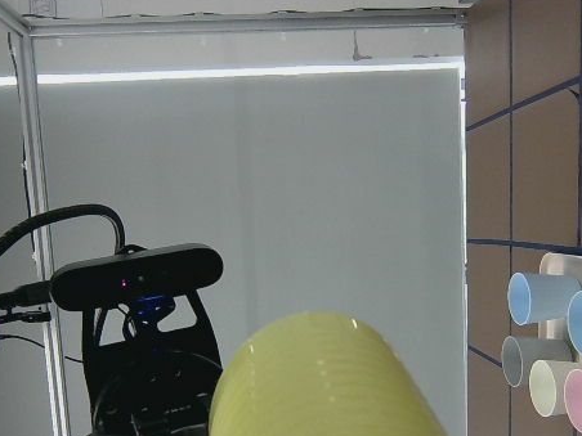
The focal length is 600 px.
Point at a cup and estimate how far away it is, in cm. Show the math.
Pixel: (537, 296)
Endpoints: (544, 274), (544, 319)
Size in the image = 319 − 274 = 45 px
Real size ≈ 6.4 cm
Depth = focal length × real size ÷ size in the image = 600 × 6.4 ÷ 45 = 85.3 cm
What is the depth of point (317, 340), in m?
0.18
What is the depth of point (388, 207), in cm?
208.5
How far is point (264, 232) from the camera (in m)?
2.08
